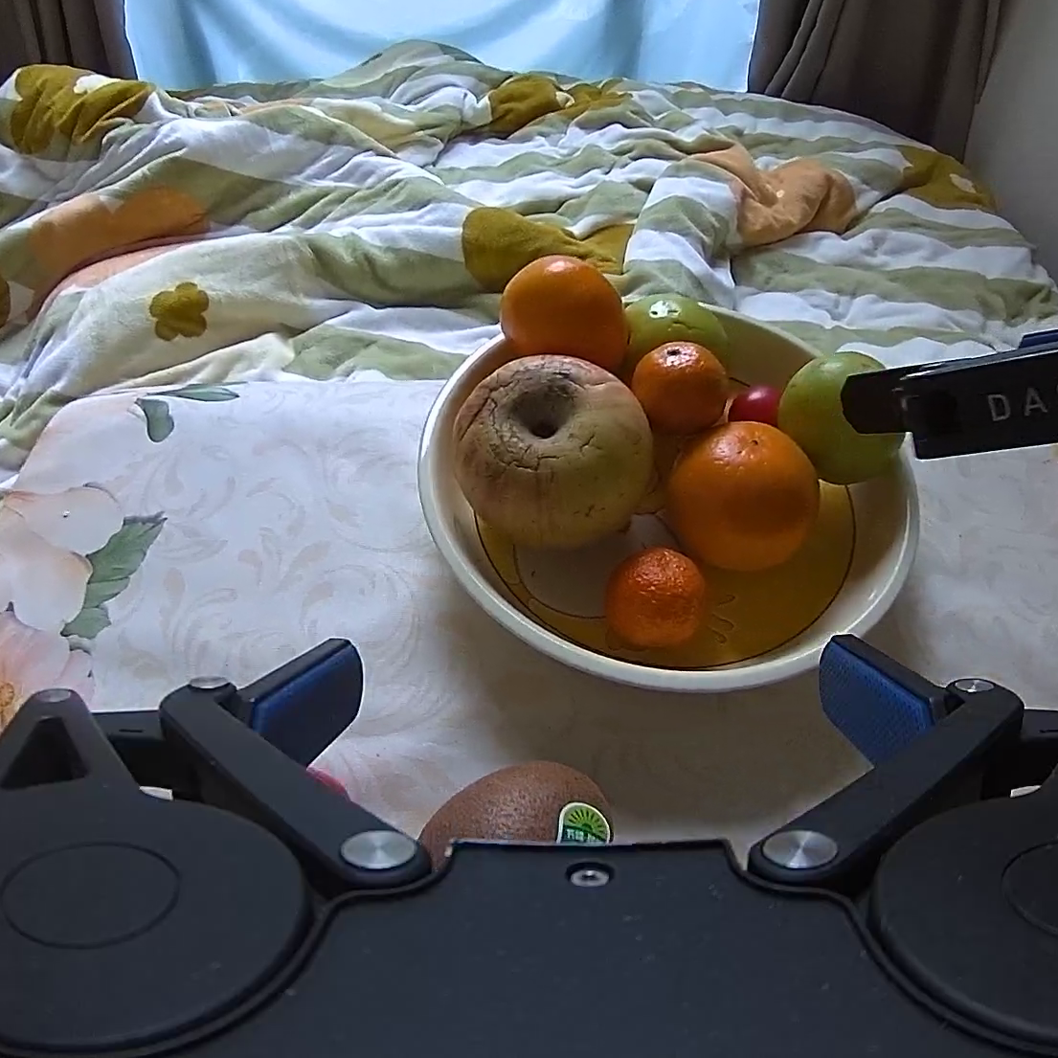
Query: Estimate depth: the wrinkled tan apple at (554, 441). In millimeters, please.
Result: ~235 mm
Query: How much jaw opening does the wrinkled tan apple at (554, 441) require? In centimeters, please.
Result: ~6.7 cm
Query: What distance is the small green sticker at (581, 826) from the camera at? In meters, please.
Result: ~0.181 m
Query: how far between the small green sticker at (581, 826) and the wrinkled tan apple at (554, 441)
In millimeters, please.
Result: ~121 mm
